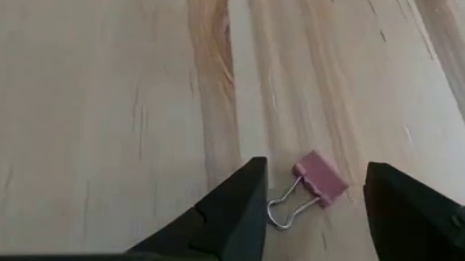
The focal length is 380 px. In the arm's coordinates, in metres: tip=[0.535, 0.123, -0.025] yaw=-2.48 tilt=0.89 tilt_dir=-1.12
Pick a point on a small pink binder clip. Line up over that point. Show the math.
Small pink binder clip: at (308, 187)
Going straight down, the gripper lands at: (303, 192)
Offset right in the picture ≈ 0.001 m
Offset up in the picture ≈ 0.002 m
Picture right, in the arm's axes = (cos(yaw), sin(yaw)) = (cos(-2.48), sin(-2.48)) = (-0.789, -0.614)
Picture up, in the arm's axes = (-sin(yaw), cos(yaw)) = (0.614, -0.789)
Move = offset right × picture right + offset up × picture up = 0.001 × (-0.789, -0.614) + 0.002 × (0.614, -0.789) = (0.000, -0.002) m
Target = tip + move = (0.535, 0.123) + (0.000, -0.002) = (0.535, 0.121) m
Distance to move = √(0.000² + (-0.002)²) = 0.002 m
Lined up before moving (within 0.02 m)? 0.002 < 0.02, so yes
